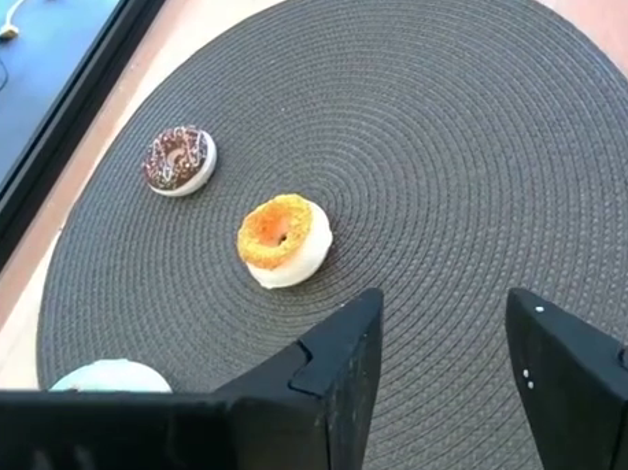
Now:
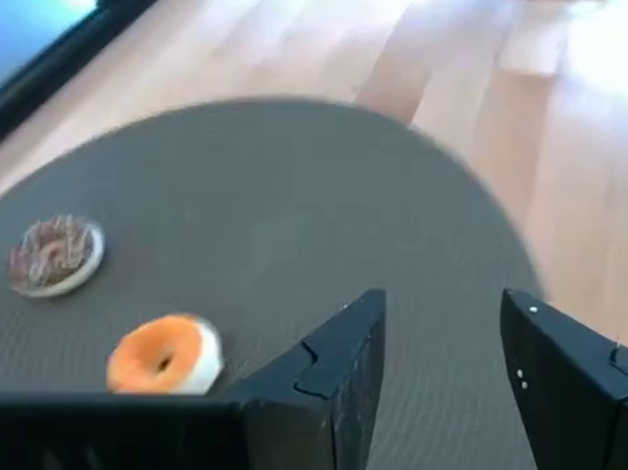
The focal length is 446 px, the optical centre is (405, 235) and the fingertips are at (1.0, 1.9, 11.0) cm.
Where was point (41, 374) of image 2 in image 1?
[188, 257]
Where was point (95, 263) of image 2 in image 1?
[212, 163]
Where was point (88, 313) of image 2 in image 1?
[215, 204]
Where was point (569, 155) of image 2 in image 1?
out of view
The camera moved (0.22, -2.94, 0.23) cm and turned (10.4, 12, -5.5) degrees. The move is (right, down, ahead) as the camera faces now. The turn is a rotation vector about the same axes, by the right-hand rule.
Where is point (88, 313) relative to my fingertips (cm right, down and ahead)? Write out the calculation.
In image 1: (215, 204)
Lens distortion: small
Without the rotation = (215, 204) rotated by (-10.4, -12, 5.5) degrees = (92, 261)
Shift in y = 261 - 313 = -52 px
Pixels from centre = 261 - 235 = 26 px
Depth = (focal length * move down - pixels from centre * move ahead) / shift = (446 * (-2.94) - 26 * 0.23) / (-52) = (-1311.24 - 5.98) / (-52) = -1317.22 / (-52) = 25.3 cm
Right of the camera ≈ -18.2 cm
Down from the camera ≈ 4.5 cm
From the fingertips = (right, down, depth) - fingertips = (-18.2, 4.5, 25.3) - (1.0, 1.9, 11.0) = (-19.2, 2.6, 14.3) cm
If I closed now, would that point be between the fingertips? no
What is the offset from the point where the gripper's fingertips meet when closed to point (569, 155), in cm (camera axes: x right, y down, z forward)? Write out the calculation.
In image 1: out of view, so can't triangulate
Depth by eye ≈ 30.3 cm
Right of the camera = (x - centre x) * depth / focal length = (569 - 405) * 30.3 / 446 = 11.1 cm
Down from the camera = (y - centre y) * depth / focal length = (155 - 235) * 30.3 / 446 = -5.4 cm
From the fingertips = (right, down, depth) - fingertips = (11.1, -5.4, 30.3) - (1.0, 1.9, 11.0) = (10.1, -7.3, 19.3) cm
If I closed now, would that point be between the fingertips? no
